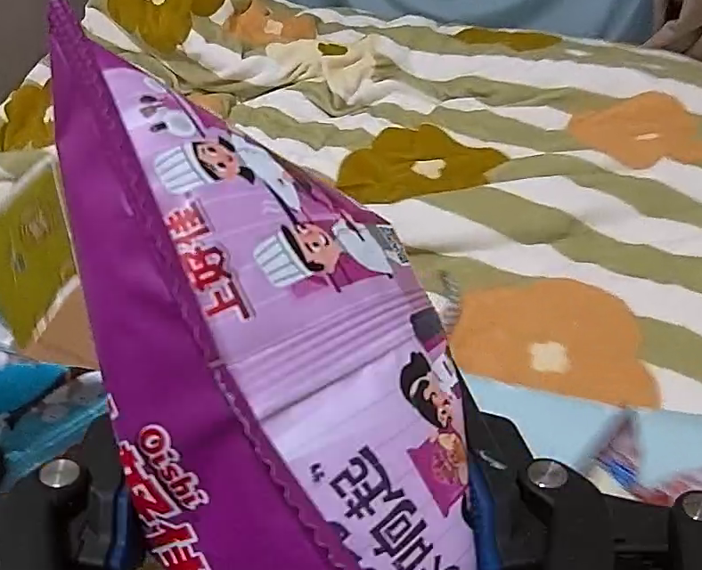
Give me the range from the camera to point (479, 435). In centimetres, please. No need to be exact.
That's 9 centimetres.

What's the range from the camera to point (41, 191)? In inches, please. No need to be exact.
Its depth is about 17 inches.

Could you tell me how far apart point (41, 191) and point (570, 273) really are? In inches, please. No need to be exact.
Roughly 26 inches.

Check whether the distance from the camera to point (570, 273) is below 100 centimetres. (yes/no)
yes

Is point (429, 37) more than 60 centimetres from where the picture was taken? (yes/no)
yes

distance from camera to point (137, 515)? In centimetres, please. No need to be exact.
Depth: 8 centimetres.

